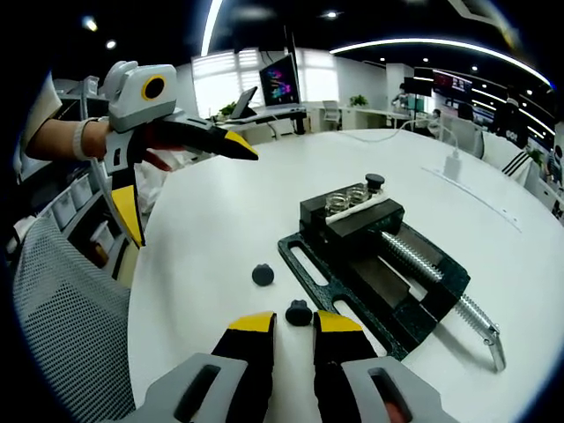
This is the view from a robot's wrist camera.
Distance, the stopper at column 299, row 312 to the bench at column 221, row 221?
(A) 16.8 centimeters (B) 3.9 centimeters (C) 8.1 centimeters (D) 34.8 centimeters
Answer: A
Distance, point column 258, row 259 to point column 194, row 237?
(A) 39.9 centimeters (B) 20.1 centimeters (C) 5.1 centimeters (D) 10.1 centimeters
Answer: D
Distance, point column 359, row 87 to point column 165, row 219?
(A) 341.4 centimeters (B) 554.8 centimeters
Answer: B
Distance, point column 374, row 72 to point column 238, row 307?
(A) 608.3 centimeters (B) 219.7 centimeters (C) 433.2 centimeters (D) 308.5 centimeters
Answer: A
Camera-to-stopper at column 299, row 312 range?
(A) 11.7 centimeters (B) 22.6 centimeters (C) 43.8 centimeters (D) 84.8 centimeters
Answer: A
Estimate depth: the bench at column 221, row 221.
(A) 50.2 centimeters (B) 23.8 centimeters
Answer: B
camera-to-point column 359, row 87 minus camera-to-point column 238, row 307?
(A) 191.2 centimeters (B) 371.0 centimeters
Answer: B
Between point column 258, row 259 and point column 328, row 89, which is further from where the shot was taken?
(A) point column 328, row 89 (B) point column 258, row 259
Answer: A
